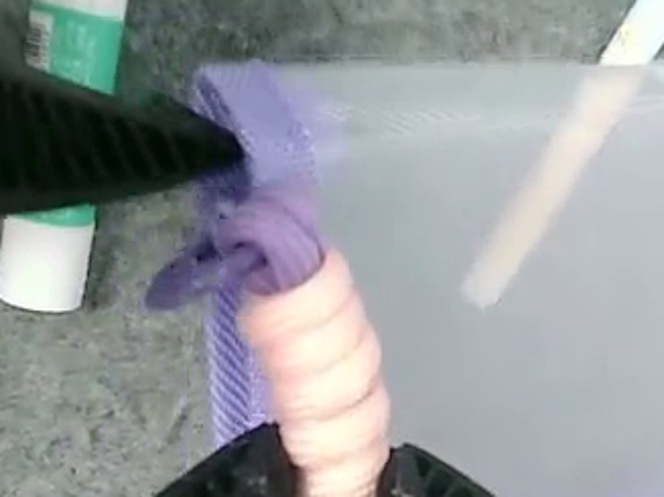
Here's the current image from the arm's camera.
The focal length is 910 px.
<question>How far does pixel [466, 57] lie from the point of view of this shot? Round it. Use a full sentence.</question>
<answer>Pixel [466, 57] sits 23 cm from the camera.</answer>
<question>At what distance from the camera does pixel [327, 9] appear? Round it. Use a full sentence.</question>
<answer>The distance from the camera to pixel [327, 9] is 23 cm.</answer>
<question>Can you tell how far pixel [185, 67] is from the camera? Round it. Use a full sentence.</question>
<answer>Along the camera's viewing axis, pixel [185, 67] is 22 cm out.</answer>
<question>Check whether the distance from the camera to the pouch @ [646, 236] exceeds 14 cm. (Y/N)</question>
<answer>Y</answer>
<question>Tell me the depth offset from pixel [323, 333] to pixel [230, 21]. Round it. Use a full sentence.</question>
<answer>From the camera, pixel [230, 21] is more distant than pixel [323, 333] by 11 cm.</answer>
